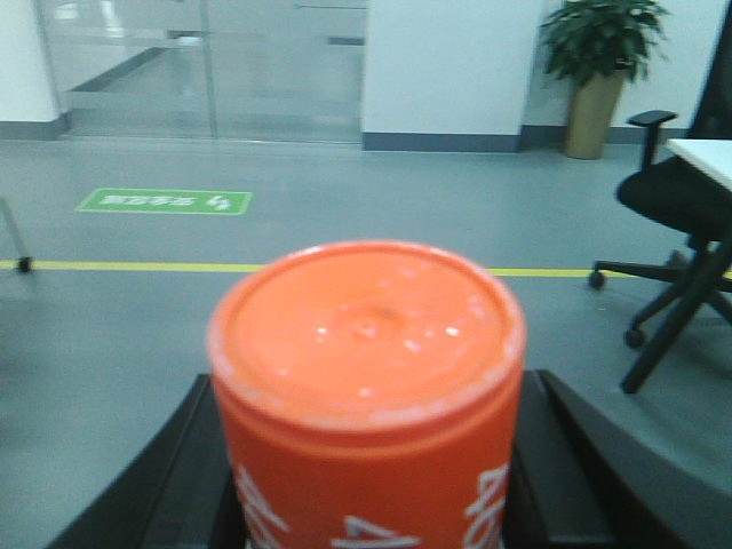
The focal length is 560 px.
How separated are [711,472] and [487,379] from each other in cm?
154.7

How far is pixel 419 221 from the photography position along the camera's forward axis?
8.503ft

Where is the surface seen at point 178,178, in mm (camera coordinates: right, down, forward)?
(-970, -397, 2954)

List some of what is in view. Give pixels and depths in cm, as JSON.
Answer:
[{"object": "orange capacitor", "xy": [366, 379], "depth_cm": 7.4}]

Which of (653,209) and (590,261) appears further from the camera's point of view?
(590,261)

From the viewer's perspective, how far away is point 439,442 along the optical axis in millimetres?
66

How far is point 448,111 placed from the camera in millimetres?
3338

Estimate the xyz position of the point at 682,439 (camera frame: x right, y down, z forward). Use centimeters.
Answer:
(77.8, 45.5, 140.8)

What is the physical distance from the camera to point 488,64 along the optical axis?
3226 millimetres

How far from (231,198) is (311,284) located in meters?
2.75

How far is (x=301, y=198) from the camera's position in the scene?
110.06 inches

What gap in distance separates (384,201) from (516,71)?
119.2 centimetres

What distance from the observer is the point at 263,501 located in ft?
0.23

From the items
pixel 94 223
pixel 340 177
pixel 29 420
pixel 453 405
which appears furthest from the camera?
pixel 340 177

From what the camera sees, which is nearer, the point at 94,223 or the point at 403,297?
the point at 403,297

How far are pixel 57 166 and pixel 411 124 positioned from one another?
77.38 inches

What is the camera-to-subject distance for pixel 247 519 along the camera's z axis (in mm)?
76

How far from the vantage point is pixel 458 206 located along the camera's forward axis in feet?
9.05
